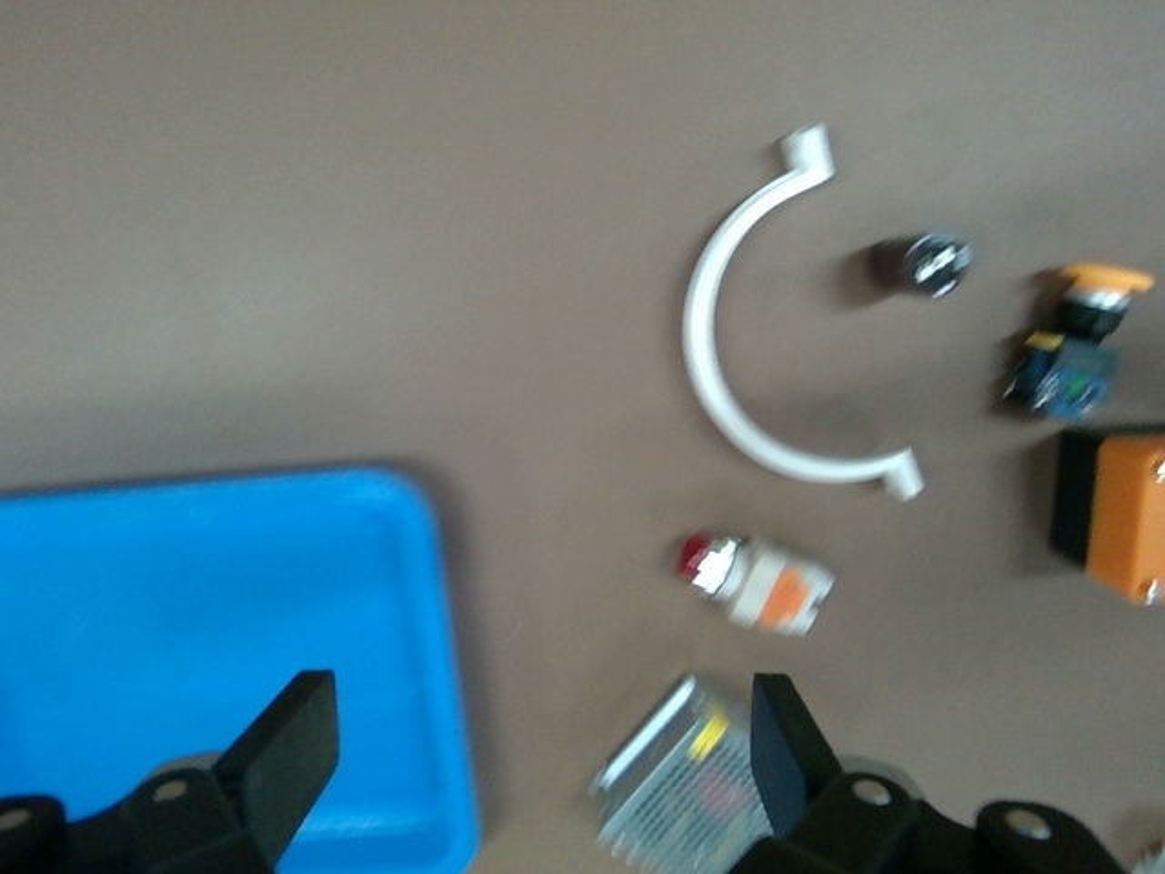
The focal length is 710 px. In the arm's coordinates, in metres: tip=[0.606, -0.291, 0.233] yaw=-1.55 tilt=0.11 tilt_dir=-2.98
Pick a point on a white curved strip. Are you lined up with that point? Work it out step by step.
White curved strip: at (807, 146)
Where the gripper would land: (562, 473)
Error right in the image ≈ 0.122 m
Error up in the image ≈ 0.164 m
Image right, in the arm's axes = (cos(yaw), sin(yaw)) = (cos(-1.55), sin(-1.55)) = (0.021, -1.000)
Image up, in the arm's axes = (-sin(yaw), cos(yaw)) = (1.000, 0.021)
Move = error right × image right + error up × image up = 0.122 × (0.021, -1.000) + 0.164 × (1.000, 0.021) = (0.167, -0.119) m
Goal = tip + move = (0.606, -0.291) + (0.167, -0.119) = (0.773, -0.410) m
Length of the move = √(0.167² + (-0.119)²) = 0.205 m
Lined up (within 0.02 m)? 0.205 ≥ 0.02, so no
